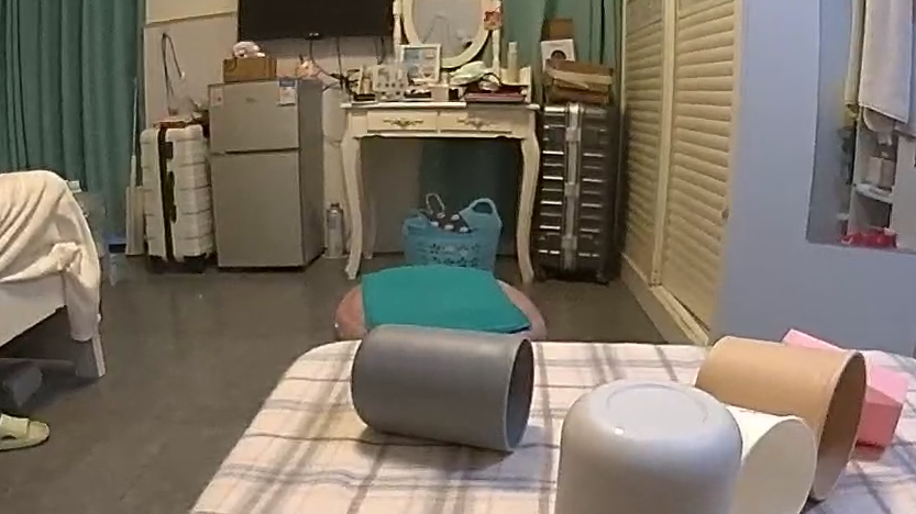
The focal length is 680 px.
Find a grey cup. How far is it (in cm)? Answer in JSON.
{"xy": [428, 382], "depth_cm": 39.6}
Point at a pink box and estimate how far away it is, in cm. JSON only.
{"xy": [886, 388], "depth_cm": 38.0}
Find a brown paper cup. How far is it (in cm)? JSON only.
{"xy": [807, 382], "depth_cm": 32.6}
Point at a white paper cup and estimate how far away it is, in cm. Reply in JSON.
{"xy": [776, 472], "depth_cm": 30.7}
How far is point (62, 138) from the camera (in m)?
3.046
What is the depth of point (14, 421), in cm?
136.0
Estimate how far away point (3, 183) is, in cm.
134.3
